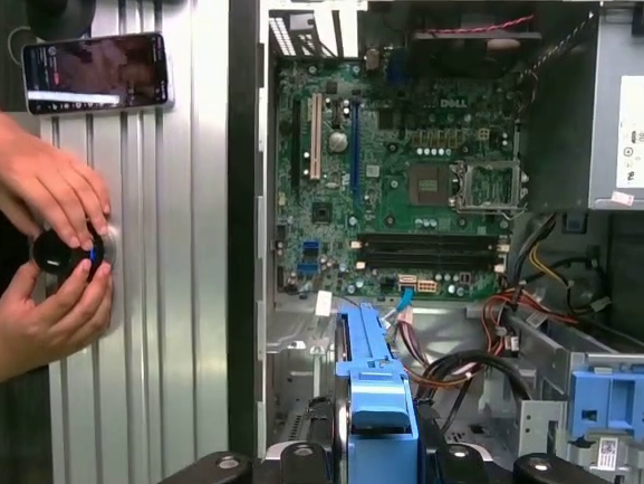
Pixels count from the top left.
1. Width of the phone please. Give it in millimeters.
About 76 mm
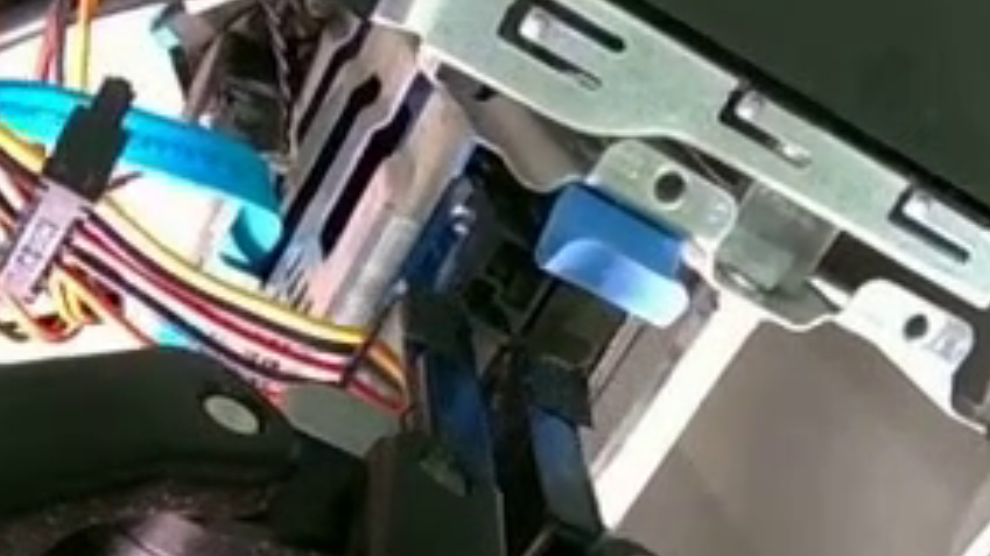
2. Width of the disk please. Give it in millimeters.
About 10 mm
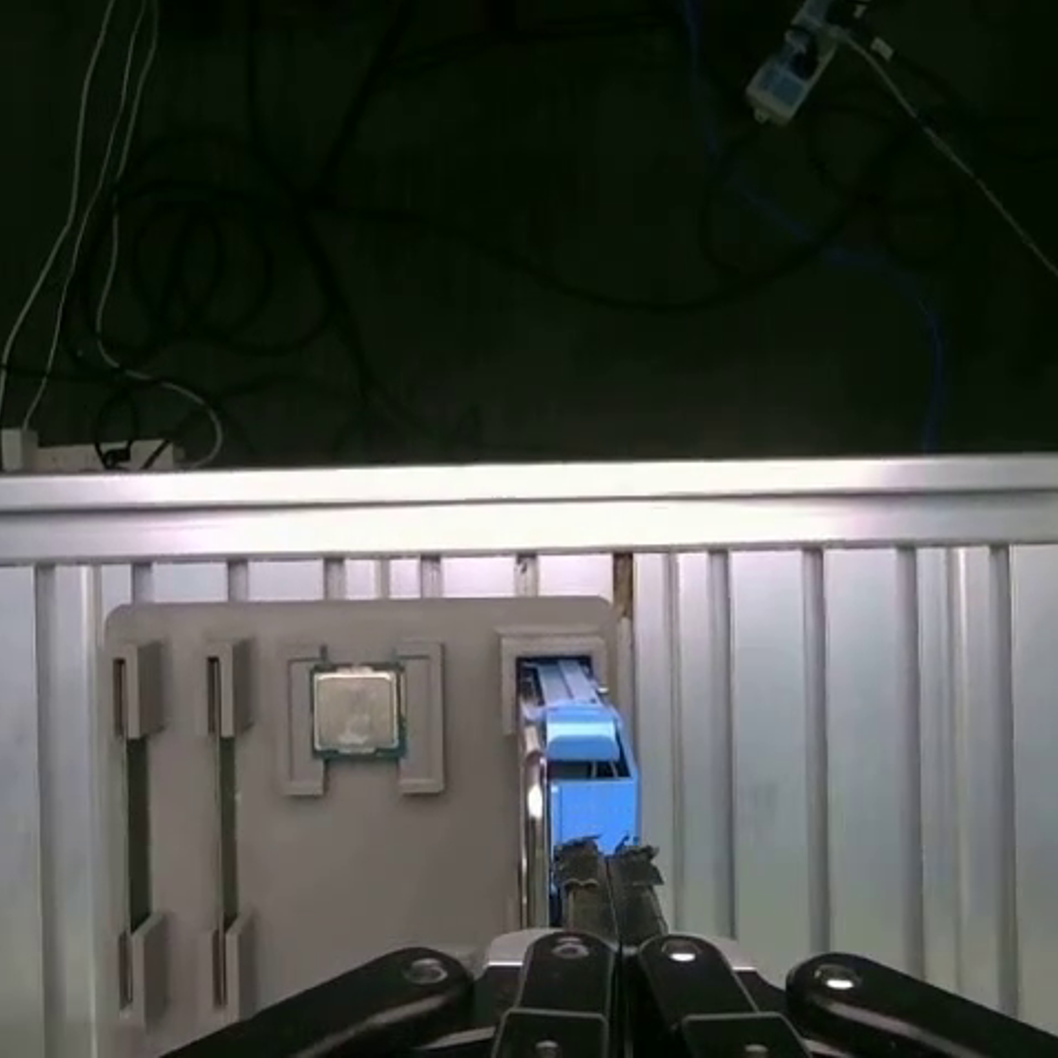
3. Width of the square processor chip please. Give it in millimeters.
About 34 mm
